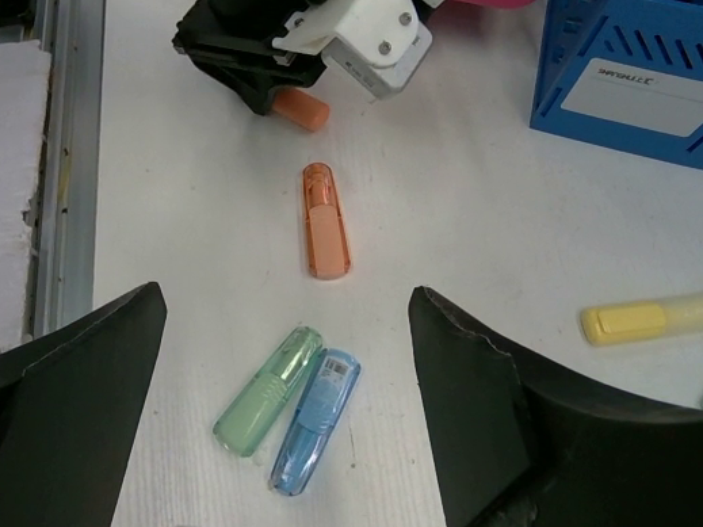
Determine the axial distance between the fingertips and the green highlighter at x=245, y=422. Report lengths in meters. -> 0.029
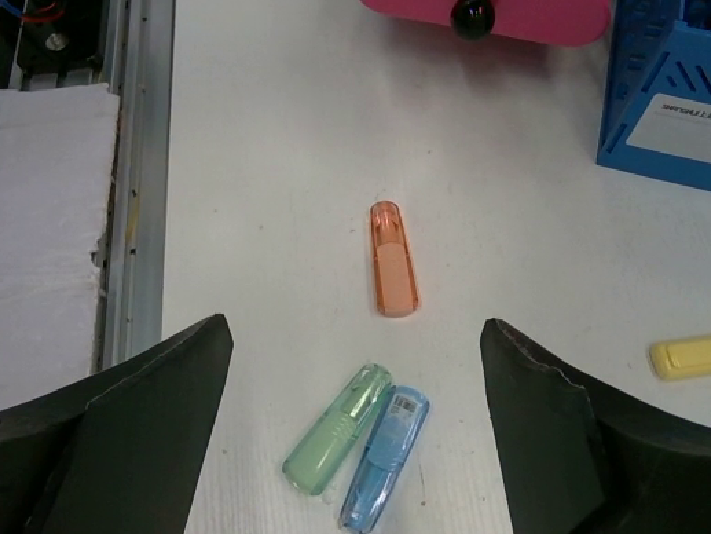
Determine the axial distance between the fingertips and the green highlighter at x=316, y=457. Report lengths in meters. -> 0.030
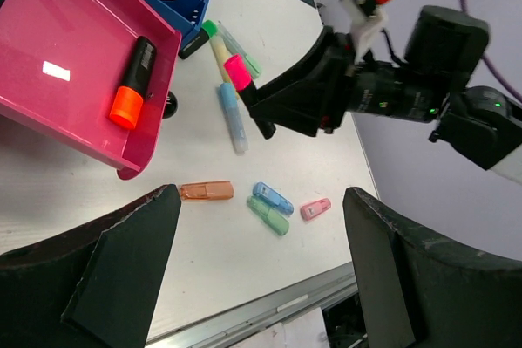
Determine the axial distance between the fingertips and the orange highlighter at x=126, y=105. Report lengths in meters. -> 0.148
